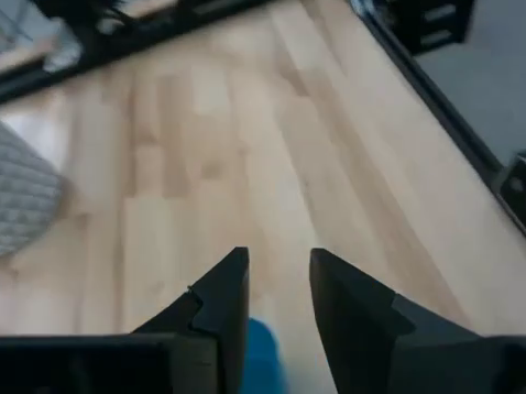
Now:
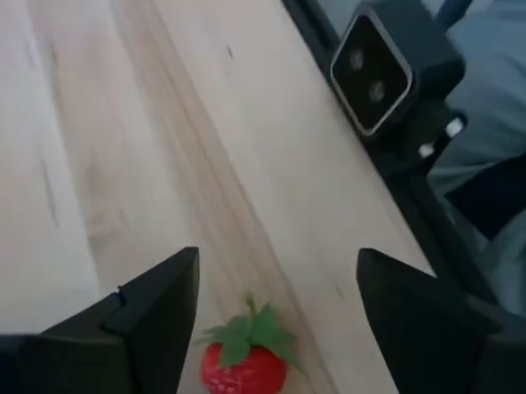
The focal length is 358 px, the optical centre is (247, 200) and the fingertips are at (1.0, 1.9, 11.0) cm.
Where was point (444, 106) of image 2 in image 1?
out of view
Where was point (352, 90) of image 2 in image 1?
[515, 204]
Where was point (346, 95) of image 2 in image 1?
[510, 207]
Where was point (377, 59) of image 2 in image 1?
out of view
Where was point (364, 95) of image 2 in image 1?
[525, 207]
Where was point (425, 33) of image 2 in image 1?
out of view
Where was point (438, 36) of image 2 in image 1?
out of view
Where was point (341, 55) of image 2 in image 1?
[506, 182]
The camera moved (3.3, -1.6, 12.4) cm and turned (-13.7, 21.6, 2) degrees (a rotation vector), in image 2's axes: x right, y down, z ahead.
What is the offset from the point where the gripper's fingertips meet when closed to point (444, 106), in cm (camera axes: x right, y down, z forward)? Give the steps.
Match in image 1: out of view, so can't triangulate
Estimated depth ≈ 14.4 cm
Right of the camera = (x − centre x) × depth / focal length = (444 − 247) × 14.4 / 358 = 7.9 cm
Down from the camera = (y − centre y) × depth / focal length = (106 − 200) × 14.4 / 358 = -3.8 cm
From the fingertips = (right, down, depth) − fingertips = (7.9, -3.8, 14.4) − (1.0, 1.9, 11.0) = (6.9, -5.7, 3.4) cm
Between the fingers? no
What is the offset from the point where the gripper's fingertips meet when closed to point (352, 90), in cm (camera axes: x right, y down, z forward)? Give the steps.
Match in image 1: (515, 204)
Lens distortion: small
Without the rotation = (515, 204) rotated by (13.7, -21.6, -2) degrees = (347, 117)
Disparity in y = 117 − 90 = 27 px
Pixels from centre = 117 − 200 = -83 px
Depth = (focal length × move down − pixels from centre × move ahead) / disparity = (358 × (-1.6) − (-83) × 12.4) / 27 = (-572.8 − (-1029.2)) / 27 = 456.4 / 27 = 16.9 cm
Right of the camera = (x − centre x) × depth / focal length = (352 − 247) × 16.9 / 358 = 5.0 cm
Down from the camera = (y − centre y) × depth / focal length = (90 − 200) × 16.9 / 358 = -5.2 cm
From the fingertips = (right, down, depth) − fingertips = (5.0, -5.2, 16.9) − (1.0, 1.9, 11.0) = (4.0, -7.1, 5.9) cm
Between the fingers? no
